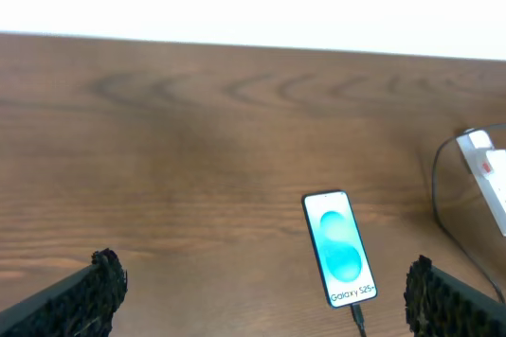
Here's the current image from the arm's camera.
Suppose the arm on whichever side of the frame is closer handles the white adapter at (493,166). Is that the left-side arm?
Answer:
no
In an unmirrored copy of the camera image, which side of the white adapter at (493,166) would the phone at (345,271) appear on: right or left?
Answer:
left
